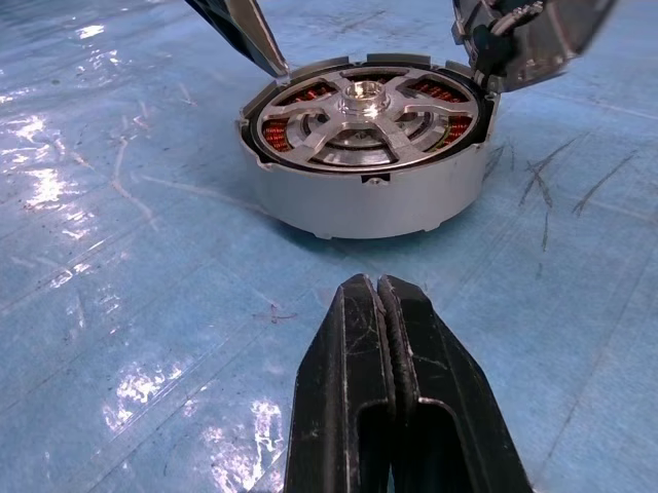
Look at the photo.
Q: From the camera, how far is pixel <102, 379>? (in centimetres) Answer in JSON.
A: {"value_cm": 11.8}
Q: Quick one: depth of the round silver motor housing at pixel <365, 195>? (in centimetres) Answer in JSON.
A: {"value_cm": 12.2}
Q: Camera-to-pixel <336, 173> range? (in centimetres) Answer in JSON.
A: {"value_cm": 12.4}
